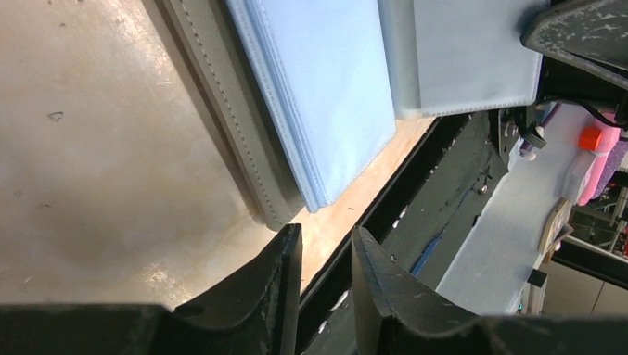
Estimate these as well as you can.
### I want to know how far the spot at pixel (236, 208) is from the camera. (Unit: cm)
14.7 cm, roughly.

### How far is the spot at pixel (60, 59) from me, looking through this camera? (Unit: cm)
Close to 9.4 cm.

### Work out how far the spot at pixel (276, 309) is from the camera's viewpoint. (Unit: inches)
Looks like 3.6 in.

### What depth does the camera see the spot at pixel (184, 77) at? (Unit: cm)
The camera is 11.7 cm from the spot at pixel (184, 77).

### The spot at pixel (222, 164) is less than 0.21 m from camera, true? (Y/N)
Y

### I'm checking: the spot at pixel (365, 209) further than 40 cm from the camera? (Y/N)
N

